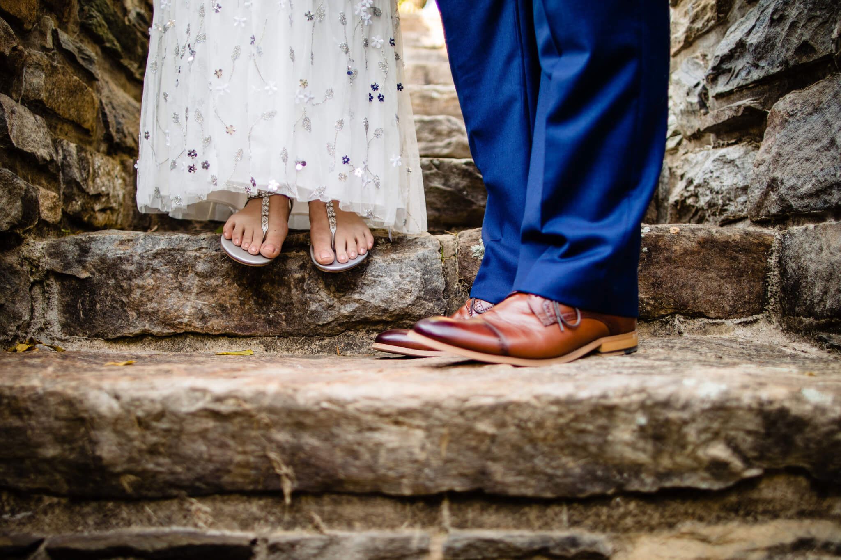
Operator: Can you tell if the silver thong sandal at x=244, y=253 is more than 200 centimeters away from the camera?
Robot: No
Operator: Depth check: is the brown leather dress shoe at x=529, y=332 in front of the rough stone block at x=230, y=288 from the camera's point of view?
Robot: Yes
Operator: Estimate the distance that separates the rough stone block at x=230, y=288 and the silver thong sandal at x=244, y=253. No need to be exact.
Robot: Approx. 7 centimeters
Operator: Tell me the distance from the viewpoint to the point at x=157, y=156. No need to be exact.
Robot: Approx. 92 centimeters
